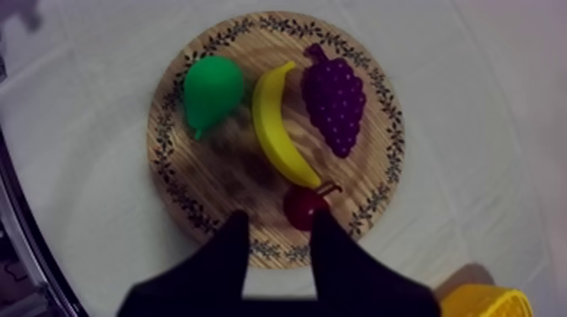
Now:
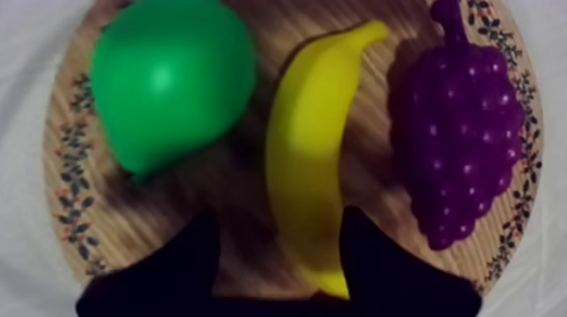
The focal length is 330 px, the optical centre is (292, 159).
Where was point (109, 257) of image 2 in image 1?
[180, 180]
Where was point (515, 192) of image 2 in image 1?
[388, 129]
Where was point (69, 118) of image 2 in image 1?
[162, 112]
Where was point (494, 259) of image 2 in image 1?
[388, 169]
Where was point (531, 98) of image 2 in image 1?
[382, 80]
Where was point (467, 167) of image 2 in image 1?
[335, 105]
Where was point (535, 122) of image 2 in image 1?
[388, 91]
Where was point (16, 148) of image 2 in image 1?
[126, 133]
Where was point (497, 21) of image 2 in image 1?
[352, 48]
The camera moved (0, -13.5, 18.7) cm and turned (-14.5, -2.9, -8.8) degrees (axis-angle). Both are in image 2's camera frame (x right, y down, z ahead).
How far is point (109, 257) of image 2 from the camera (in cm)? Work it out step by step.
Match in image 1: (180, 180)
Lens distortion: too large to triangulate
Depth ≈ 15.5 cm
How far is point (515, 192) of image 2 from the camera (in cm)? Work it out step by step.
Match in image 1: (388, 129)
Lens distortion: too large to triangulate
Depth ≈ 18.1 cm
